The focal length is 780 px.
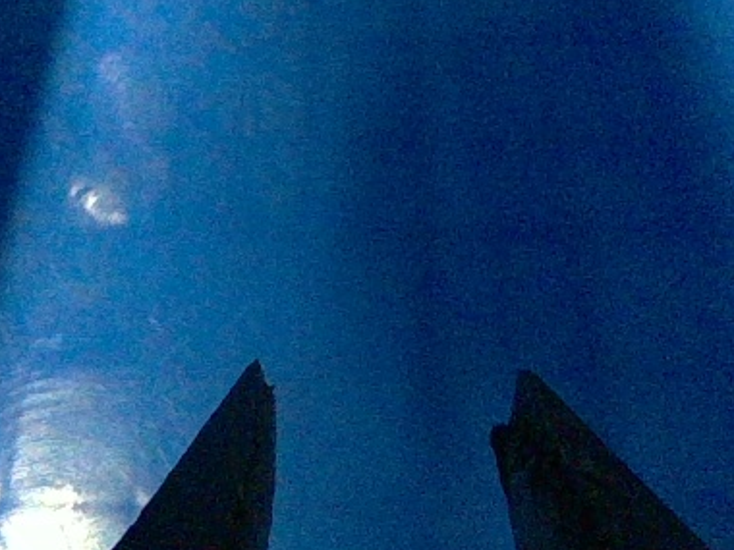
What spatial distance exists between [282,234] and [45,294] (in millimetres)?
68

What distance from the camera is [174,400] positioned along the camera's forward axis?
200 mm

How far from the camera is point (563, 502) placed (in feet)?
0.271

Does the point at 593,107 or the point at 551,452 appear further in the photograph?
the point at 593,107

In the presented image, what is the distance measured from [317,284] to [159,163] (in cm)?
6.3

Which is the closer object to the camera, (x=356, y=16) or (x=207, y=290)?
(x=207, y=290)

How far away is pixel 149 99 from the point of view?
0.241 metres

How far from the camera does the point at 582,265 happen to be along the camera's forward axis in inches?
8.71

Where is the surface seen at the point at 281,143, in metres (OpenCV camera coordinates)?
(-0.026, -0.040, 0.235)

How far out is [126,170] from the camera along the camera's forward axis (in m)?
0.229

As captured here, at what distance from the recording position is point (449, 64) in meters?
0.248

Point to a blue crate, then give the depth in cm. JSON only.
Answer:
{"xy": [323, 124], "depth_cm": 23.8}

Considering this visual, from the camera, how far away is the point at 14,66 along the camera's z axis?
0.802ft

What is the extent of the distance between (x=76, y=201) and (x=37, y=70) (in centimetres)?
5.4

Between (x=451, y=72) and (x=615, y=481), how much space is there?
0.611ft

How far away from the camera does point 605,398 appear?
8.09 inches

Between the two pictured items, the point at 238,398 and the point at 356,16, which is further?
the point at 356,16

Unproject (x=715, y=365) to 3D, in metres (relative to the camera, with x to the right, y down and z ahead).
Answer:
(0.091, 0.023, 0.210)
